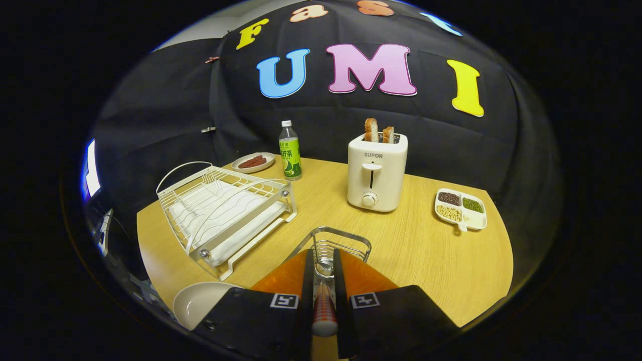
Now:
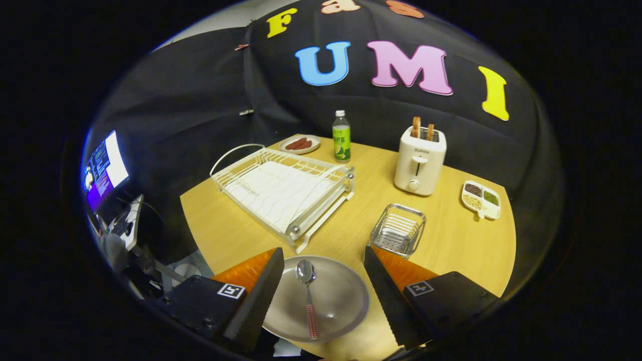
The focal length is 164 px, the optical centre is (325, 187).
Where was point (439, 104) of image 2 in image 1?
[402, 106]
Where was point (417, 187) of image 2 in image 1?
[373, 202]
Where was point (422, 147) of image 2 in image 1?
[373, 150]
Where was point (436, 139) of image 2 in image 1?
[395, 142]
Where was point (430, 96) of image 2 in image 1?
[391, 99]
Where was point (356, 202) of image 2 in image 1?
[298, 225]
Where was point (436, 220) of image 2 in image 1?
[401, 240]
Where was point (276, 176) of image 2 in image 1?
[218, 194]
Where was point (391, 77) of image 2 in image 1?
[350, 82]
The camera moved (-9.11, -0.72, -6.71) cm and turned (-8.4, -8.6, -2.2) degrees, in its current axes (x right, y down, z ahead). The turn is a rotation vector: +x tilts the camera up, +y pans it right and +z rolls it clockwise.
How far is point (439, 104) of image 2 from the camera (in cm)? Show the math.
Same point in image 1: (402, 106)
Lens distortion: too large to triangulate
Depth ~ 45.5 cm
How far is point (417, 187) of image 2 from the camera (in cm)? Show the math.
Same point in image 1: (373, 202)
Lens distortion: too large to triangulate
Depth ~ 38.7 cm
